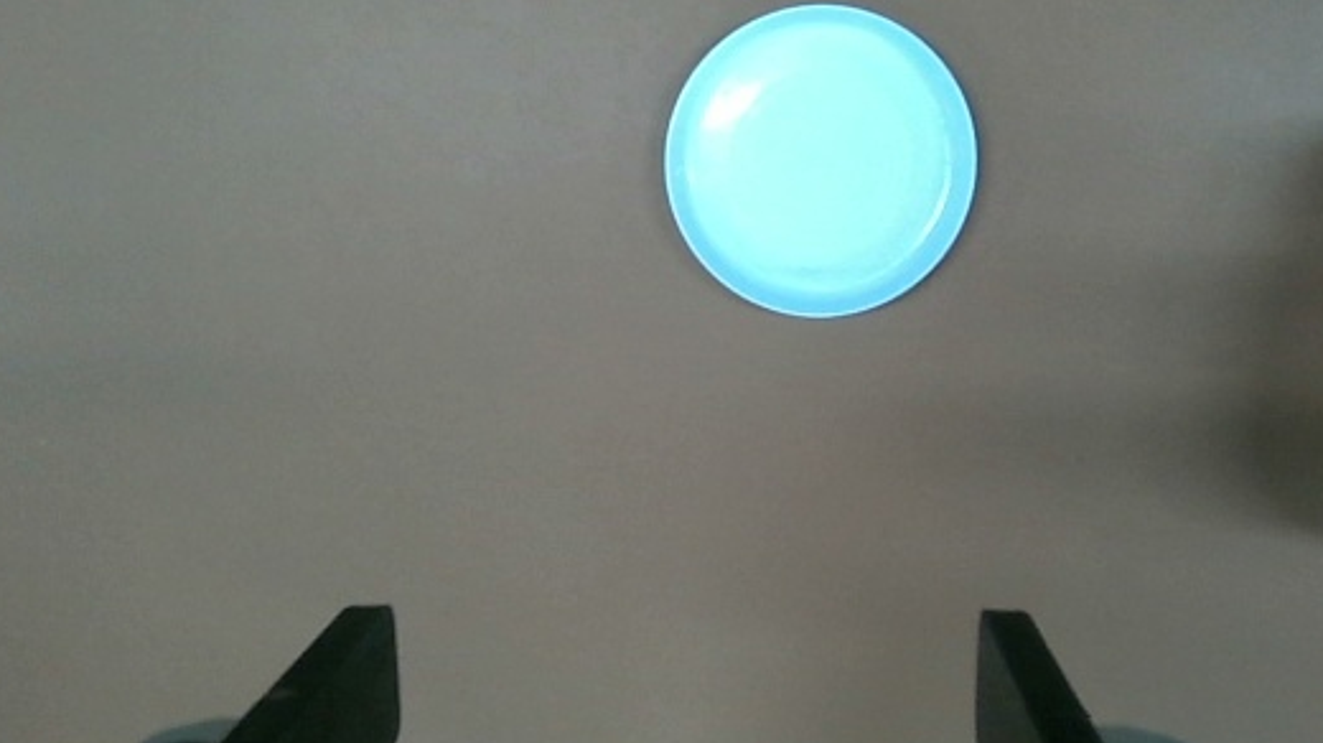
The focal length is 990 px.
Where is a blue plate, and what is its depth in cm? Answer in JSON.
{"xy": [817, 164], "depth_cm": 59.9}
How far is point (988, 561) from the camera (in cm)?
63.0
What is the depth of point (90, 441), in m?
0.68
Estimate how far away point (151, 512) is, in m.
0.68
